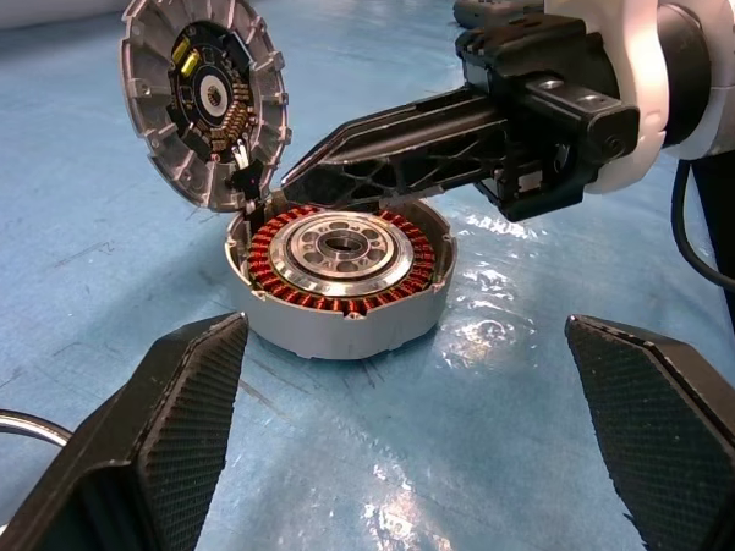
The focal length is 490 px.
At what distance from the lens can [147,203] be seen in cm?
26.8

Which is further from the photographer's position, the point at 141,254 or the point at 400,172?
the point at 141,254

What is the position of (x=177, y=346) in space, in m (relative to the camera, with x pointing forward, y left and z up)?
(0.079, 0.031, -0.012)

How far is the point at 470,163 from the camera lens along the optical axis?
0.148 meters

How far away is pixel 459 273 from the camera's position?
237mm

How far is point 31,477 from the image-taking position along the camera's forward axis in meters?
0.141

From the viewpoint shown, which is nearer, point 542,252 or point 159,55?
point 159,55

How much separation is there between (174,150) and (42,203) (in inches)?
5.56

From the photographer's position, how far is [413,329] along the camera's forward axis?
183 millimetres

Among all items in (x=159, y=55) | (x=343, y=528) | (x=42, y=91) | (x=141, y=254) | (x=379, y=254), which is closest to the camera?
(x=343, y=528)

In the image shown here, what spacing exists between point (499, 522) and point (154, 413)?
117 millimetres

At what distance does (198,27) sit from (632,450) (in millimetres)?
190

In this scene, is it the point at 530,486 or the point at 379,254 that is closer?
the point at 530,486

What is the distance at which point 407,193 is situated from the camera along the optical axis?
15.2 cm

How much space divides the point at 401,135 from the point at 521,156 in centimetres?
3.7

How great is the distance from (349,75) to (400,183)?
39.7cm

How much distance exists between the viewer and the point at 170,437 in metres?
0.066

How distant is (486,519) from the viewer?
14.1 centimetres

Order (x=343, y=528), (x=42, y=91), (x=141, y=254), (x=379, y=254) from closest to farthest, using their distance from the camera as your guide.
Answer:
(x=343, y=528), (x=379, y=254), (x=141, y=254), (x=42, y=91)

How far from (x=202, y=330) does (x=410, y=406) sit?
0.345 feet

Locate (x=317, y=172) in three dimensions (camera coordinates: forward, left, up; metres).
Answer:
(0.149, 0.015, 0.032)

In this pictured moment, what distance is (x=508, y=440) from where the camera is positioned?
0.164m

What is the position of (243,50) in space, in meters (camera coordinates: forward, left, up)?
(0.200, 0.051, 0.094)
